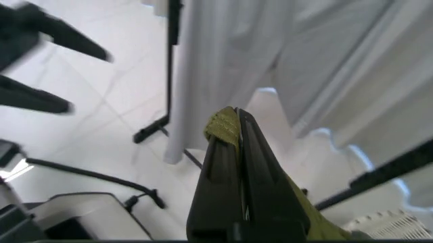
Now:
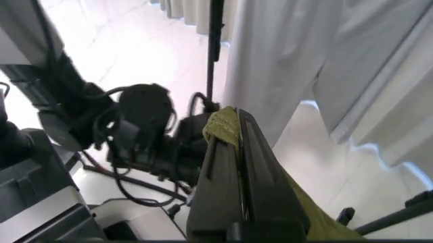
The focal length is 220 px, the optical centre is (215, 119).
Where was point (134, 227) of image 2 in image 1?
[86, 223]
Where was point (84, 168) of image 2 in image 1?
[27, 161]
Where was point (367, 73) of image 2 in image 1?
[321, 62]
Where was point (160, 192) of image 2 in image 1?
[117, 184]
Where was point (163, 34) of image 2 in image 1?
[119, 12]
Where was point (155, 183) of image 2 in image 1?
[111, 175]
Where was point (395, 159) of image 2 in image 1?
[343, 142]
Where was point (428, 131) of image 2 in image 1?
[370, 117]
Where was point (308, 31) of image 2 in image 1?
[267, 16]
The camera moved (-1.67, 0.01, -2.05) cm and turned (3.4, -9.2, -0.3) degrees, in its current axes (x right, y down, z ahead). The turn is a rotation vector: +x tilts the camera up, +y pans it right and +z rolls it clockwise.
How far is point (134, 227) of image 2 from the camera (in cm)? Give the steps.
Match in image 1: (86, 223)
Lens distortion: small
Without the rotation = (86, 223) rotated by (-3.4, 9.2, 0.3) degrees = (126, 230)
Disparity in x = 126 - 134 = -8 px, too small to triangulate
Depth by eye: about 61.1 cm
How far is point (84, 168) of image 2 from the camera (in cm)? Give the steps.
Match in image 1: (27, 161)
Lens distortion: too large to triangulate
Depth by eye: about 95.4 cm
